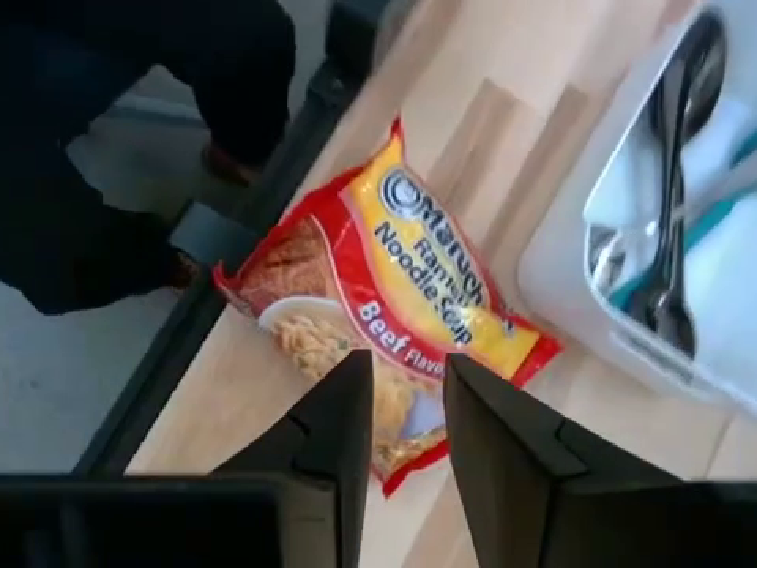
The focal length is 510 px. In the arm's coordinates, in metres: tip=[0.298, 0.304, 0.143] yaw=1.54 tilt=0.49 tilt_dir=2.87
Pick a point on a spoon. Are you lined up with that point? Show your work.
Spoon: pixel (689, 85)
Where the gripper would land: (344, 357)
Gap right in the image: about 0.182 m
Gap up in the image: about 0.144 m
Image right, in the arm's axes = (cos(yaw), sin(yaw)) = (cos(1.54), sin(1.54)) = (0.031, 1.000)
Image up, in the arm's axes = (-sin(yaw), cos(yaw)) = (-1.000, 0.031)
Move = gap right * image right + gap up * image up = 0.182 * (0.031, 1.000) + 0.144 * (-1.000, 0.031) = (-0.138, 0.186) m
New position = tip + move = (0.298, 0.304) + (-0.138, 0.186) = (0.160, 0.490) m
Length of the move = sqrt((-0.138)^2 + 0.186^2) = 0.232 m
Lined up (within 0.02 m)? 0.232 >= 0.02, so no
